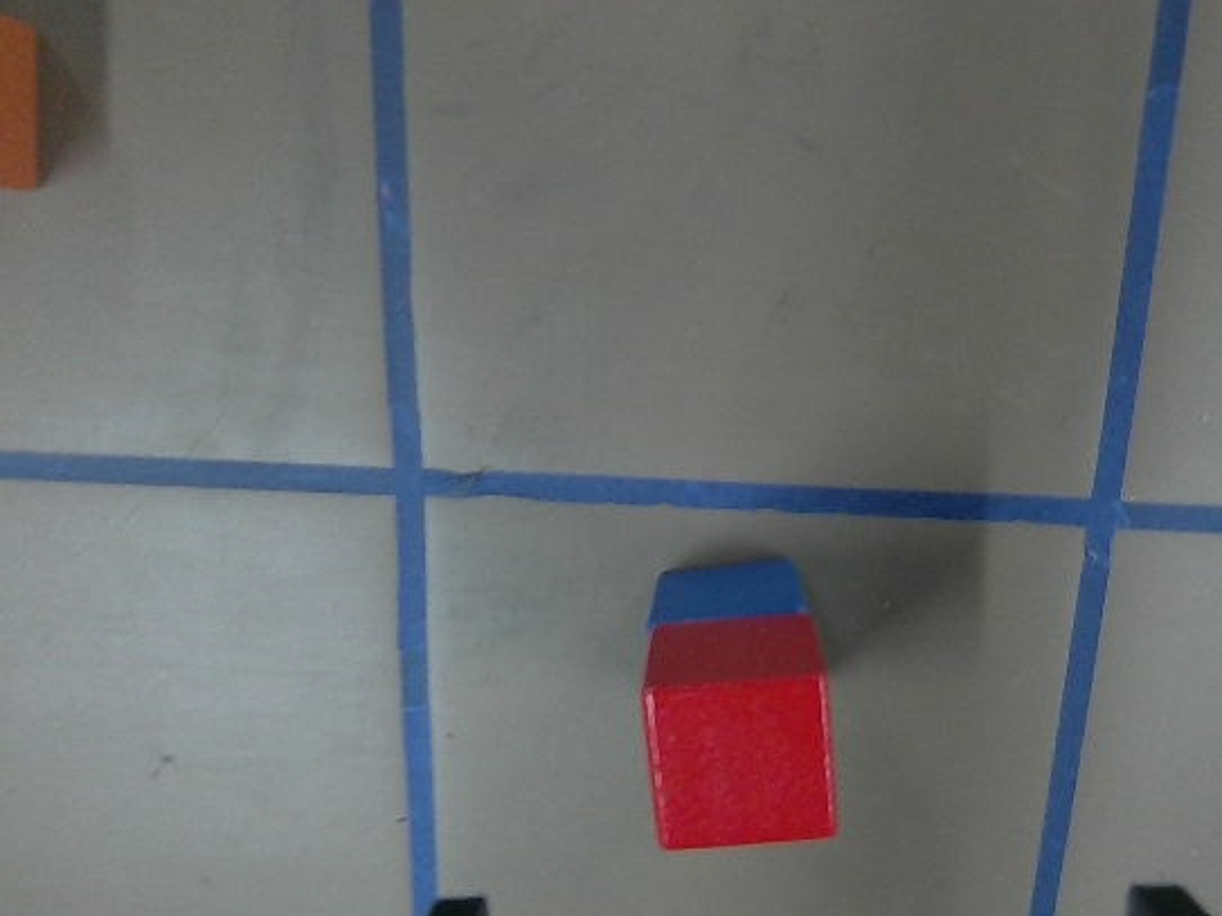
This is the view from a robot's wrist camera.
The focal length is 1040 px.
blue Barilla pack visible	no
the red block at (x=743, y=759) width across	0.048 metres
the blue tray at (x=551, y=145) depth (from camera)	not visible
